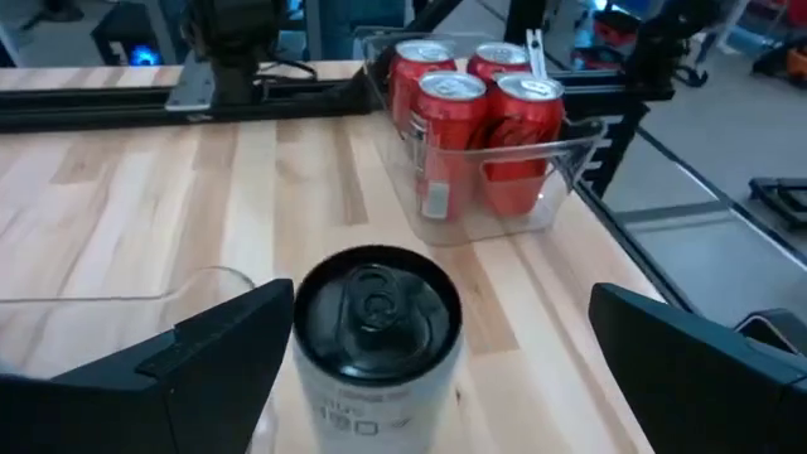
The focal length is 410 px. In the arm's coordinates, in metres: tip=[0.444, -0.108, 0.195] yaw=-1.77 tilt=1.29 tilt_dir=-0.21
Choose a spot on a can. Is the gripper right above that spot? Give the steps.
Can: pixel (376, 334)
Where the gripper would land: (438, 357)
Offset right in the picture ≈ -0.019 m
Offset up in the picture ≈ 0.005 m
Picture right, in the arm's axes = (cos(yaw), sin(yaw)) = (cos(-1.77), sin(-1.77)) = (-0.198, -0.980)
Picture up, in the arm's axes = (-sin(yaw), cos(yaw)) = (0.980, -0.198)
Move = offset right · picture right + offset up · picture up = -0.019 · (-0.198, -0.980) + 0.005 · (0.980, -0.198) = (0.009, 0.018) m
Goal = tip + move = (0.444, -0.108) + (0.009, 0.018) = (0.453, -0.090) m
Distance to move = √(0.009² + 0.018²) = 0.02012 m
Lined up (within 0.02 m)? 0.02012 ≥ 0.02, so no
